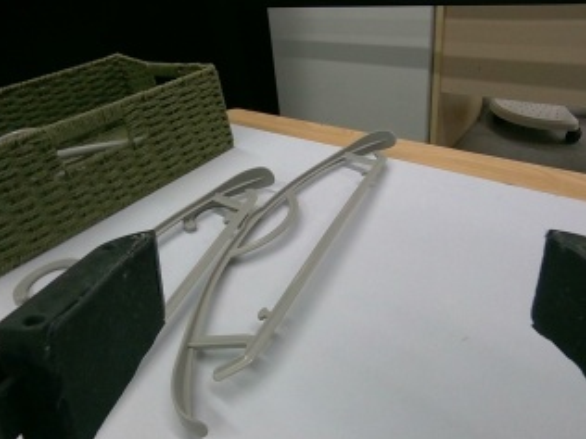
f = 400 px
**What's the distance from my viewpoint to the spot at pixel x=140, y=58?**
about 127 centimetres

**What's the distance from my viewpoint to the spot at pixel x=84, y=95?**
about 66 centimetres

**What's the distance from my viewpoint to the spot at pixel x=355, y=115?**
about 169 centimetres

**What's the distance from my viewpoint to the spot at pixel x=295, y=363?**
about 29 centimetres

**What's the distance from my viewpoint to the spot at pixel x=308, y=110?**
about 180 centimetres

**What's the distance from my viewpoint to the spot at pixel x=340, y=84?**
about 165 centimetres

